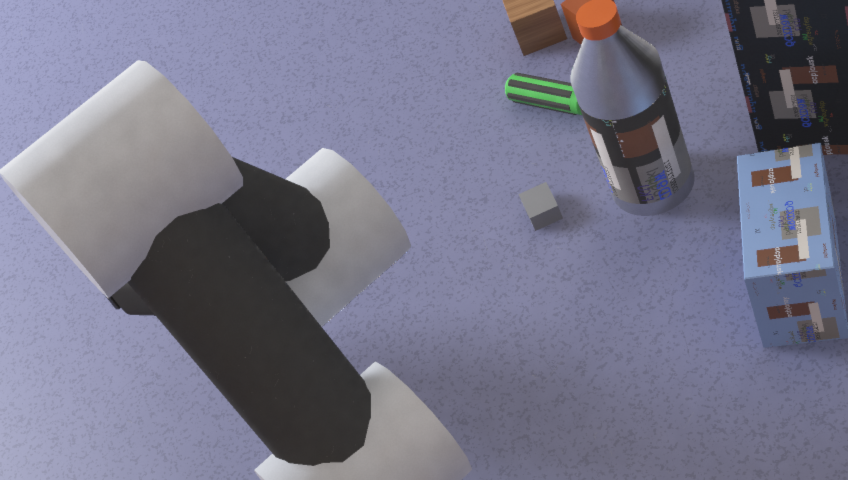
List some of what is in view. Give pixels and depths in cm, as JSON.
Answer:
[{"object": "block", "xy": [540, 206], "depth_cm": 115.5}, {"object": "screwdriver", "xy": [542, 93], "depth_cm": 123.0}]

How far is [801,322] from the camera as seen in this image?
3.248ft

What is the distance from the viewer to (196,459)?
44.47 inches

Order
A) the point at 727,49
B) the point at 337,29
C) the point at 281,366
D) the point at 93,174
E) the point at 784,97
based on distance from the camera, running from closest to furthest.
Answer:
1. the point at 93,174
2. the point at 281,366
3. the point at 784,97
4. the point at 727,49
5. the point at 337,29

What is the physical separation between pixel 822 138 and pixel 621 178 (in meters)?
0.157

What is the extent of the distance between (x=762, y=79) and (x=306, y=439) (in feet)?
1.545

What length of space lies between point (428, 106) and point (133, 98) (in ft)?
1.896

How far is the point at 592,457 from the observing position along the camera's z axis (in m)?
1.008

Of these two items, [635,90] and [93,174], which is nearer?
[93,174]

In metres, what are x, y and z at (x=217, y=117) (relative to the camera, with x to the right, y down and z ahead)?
(-0.203, -0.120, 1.397)

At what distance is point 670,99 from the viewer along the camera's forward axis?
1073 mm

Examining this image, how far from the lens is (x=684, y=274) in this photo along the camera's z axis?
1083mm

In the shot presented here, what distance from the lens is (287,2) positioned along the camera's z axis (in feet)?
4.854

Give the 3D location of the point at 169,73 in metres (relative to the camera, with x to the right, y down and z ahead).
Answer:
(-0.263, -0.172, 1.470)

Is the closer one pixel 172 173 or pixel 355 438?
pixel 172 173

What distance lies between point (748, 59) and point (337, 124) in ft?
1.397

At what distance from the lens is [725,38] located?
1.229m

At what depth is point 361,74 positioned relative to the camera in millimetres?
1365
